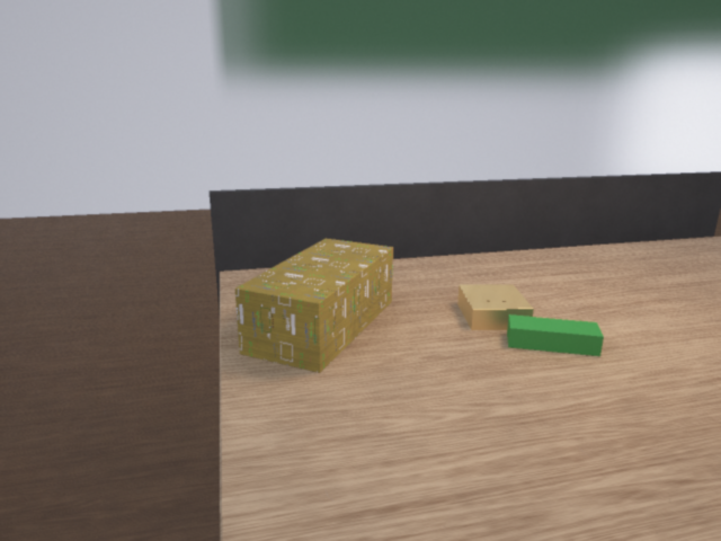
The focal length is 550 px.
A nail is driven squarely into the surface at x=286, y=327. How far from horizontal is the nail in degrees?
About 0°

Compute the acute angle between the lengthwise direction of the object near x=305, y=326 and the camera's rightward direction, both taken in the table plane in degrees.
About 66°

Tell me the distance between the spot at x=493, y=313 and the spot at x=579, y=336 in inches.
About 4.8 inches

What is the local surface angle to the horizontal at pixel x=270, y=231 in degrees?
About 90°

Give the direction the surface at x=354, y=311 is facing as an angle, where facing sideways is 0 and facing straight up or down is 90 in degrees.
About 0°

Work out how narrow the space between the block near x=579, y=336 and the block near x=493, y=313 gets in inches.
About 0.5 inches

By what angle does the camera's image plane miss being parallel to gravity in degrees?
About 19°

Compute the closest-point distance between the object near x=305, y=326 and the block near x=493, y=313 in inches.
About 4.2 inches

